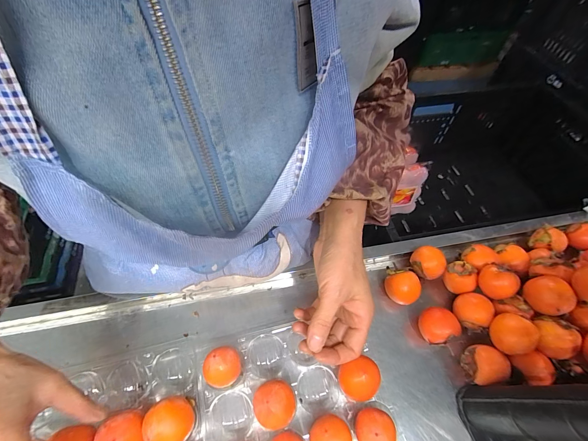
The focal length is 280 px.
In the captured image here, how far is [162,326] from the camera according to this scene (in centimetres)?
36.6

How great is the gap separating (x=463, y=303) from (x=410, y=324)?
70 millimetres

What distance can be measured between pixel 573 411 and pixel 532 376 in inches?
4.87

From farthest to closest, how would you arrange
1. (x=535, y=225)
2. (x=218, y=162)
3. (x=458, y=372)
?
(x=535, y=225) > (x=458, y=372) > (x=218, y=162)

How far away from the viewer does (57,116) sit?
14.0cm

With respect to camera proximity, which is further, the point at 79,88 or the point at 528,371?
the point at 528,371

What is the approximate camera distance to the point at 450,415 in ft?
1.039

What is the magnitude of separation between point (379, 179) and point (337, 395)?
24.4cm

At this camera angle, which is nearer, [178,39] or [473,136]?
[178,39]

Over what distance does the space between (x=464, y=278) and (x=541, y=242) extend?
0.145 meters

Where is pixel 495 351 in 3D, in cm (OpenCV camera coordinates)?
(22.5, 14.7, 31.7)

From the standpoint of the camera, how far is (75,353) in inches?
13.46

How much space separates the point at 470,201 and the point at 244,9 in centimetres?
82.6

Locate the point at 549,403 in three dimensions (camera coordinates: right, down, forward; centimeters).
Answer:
(19.6, 14.0, 21.8)

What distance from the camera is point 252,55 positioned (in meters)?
0.147

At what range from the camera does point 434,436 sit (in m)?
0.306

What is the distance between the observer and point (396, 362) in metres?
0.347

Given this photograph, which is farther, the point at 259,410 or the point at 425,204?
the point at 425,204

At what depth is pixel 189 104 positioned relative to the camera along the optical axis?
152 millimetres

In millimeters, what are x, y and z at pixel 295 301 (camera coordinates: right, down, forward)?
(2, 109, 382)

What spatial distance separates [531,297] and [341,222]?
0.860 ft

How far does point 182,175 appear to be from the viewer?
0.563 feet

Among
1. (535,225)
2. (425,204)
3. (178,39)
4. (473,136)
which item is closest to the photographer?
(178,39)
